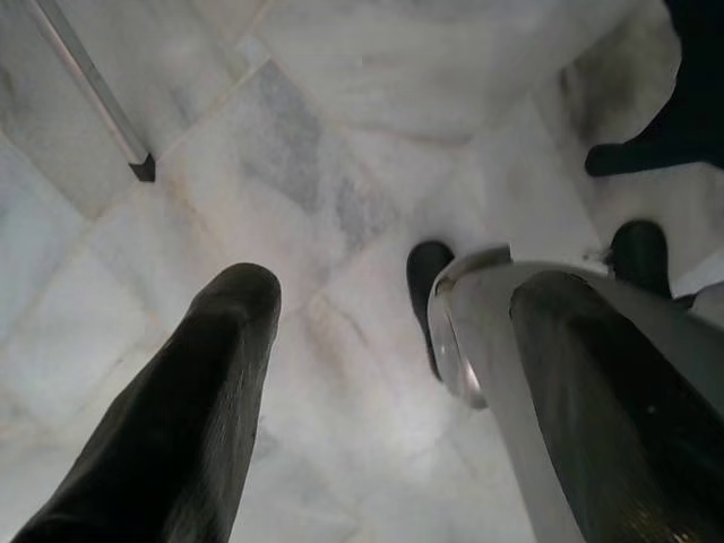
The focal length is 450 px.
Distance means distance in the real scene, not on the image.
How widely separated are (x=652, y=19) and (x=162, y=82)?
1.971 ft

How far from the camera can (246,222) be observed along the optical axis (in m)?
0.60

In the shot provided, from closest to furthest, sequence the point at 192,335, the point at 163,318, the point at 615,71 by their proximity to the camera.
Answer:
the point at 192,335, the point at 615,71, the point at 163,318

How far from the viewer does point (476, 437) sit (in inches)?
24.85

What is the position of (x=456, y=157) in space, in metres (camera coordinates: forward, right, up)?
(0.570, 0.116, 0.144)

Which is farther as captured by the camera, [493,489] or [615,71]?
[493,489]

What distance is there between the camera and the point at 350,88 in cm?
56.0

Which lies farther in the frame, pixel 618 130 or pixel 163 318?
pixel 163 318

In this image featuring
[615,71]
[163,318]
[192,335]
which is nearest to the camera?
[192,335]

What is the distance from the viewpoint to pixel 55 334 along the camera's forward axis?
63.9cm

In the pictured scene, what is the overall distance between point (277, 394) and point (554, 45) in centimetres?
57.5

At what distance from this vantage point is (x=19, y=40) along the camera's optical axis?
0.56 meters

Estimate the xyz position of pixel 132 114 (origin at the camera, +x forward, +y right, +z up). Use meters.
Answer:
(0.574, -0.297, 0.201)

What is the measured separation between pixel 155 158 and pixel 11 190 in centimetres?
20.7

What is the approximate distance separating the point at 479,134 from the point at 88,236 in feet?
1.75

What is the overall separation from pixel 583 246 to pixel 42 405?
2.615ft

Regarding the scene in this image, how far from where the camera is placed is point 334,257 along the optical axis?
0.60 m

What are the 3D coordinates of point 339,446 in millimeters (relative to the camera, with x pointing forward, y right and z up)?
(646, -35, -249)

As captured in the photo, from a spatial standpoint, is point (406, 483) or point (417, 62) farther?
point (406, 483)

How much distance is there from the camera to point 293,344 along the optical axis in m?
0.62

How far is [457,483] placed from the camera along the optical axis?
647 mm

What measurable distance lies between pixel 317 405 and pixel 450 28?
1.704ft

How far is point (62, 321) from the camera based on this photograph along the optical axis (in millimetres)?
635
